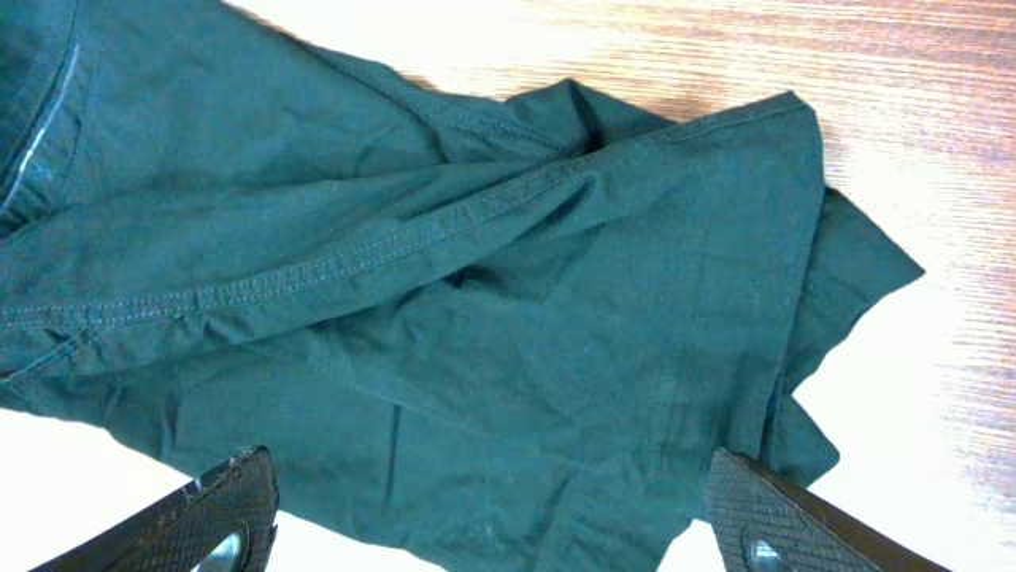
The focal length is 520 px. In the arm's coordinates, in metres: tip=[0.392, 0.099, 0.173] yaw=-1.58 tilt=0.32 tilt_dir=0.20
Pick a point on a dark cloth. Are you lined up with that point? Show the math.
Dark cloth: pixel (492, 301)
Spot straight below the gripper: (527, 320)
Error right in the image ~ -0.016 m
Error up in the image ~ 0.009 m
Image right, in the arm's axes = (cos(yaw), sin(yaw)) = (cos(-1.58), sin(-1.58)) = (-0.009, -1.000)
Image up, in the arm's axes = (-sin(yaw), cos(yaw)) = (1.000, -0.009)
Move = error right * image right + error up * image up = -0.016 * (-0.009, -1.000) + 0.009 * (1.000, -0.009) = (0.009, 0.016) m
New position = tip + move = (0.392, 0.099) + (0.009, 0.016) = (0.401, 0.115) m
Length of the move = sqrt(0.009**2 + 0.016**2) = 0.018 m
Lined up (within 0.02 m)? 0.018 < 0.02, so yes
